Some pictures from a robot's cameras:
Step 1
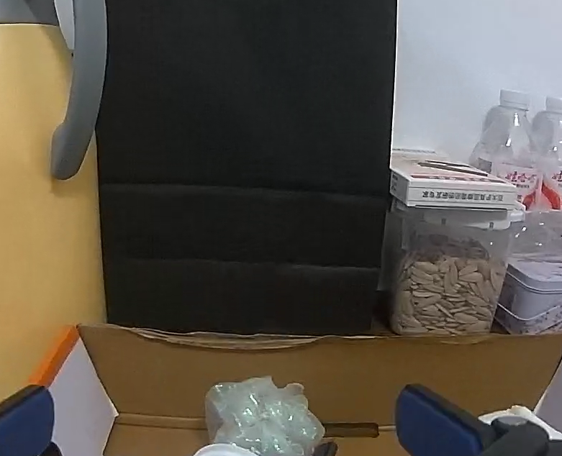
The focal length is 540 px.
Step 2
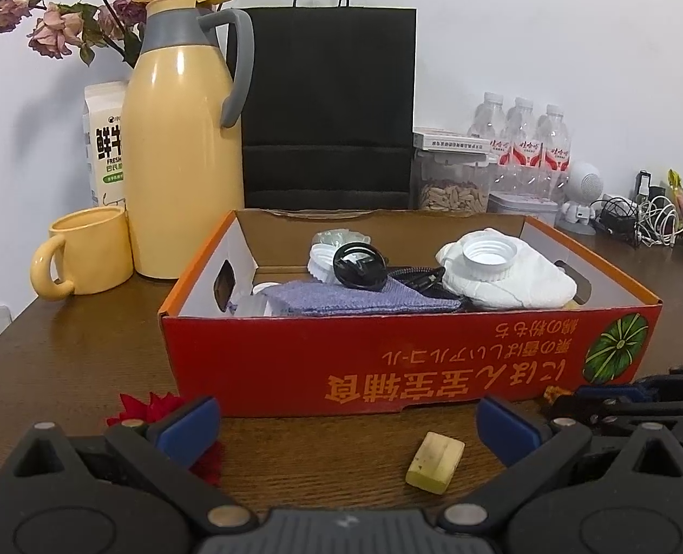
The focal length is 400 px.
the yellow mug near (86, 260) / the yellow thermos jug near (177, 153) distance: 14.7 cm
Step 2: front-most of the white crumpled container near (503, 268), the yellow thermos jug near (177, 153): The white crumpled container
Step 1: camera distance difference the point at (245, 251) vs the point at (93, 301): 10.7 cm
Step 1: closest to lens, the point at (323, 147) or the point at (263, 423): The point at (263, 423)
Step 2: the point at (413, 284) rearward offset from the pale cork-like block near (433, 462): 12.4 cm
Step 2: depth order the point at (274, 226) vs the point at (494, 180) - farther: The point at (494, 180)
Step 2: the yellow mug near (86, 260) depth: 36.3 cm
